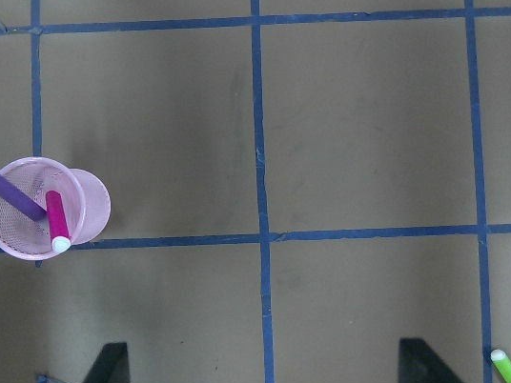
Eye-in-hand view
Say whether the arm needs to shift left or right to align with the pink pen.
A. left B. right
A
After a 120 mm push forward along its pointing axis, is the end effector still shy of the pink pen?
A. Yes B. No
A
